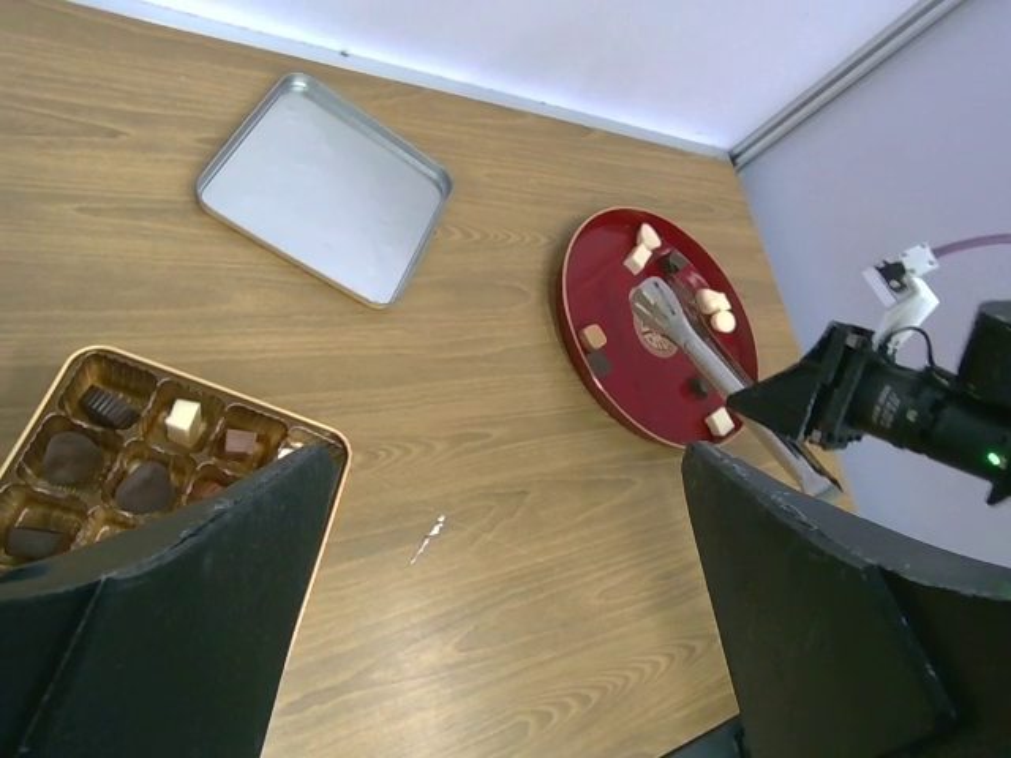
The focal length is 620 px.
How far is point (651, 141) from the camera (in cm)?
88.0
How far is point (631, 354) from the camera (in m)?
0.694
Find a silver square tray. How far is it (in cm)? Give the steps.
Location: (313, 180)
Opposite edges: (238, 131), (426, 244)
Size in pixels = sqrt((426 - 238)^2 + (244 - 131)^2) = 219 px
Physical size ≈ 19.0 cm
Distance from the camera = focal length * physical size / size in pixels = 620 * 19.0 / 219 = 53.8 cm
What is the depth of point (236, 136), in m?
0.527
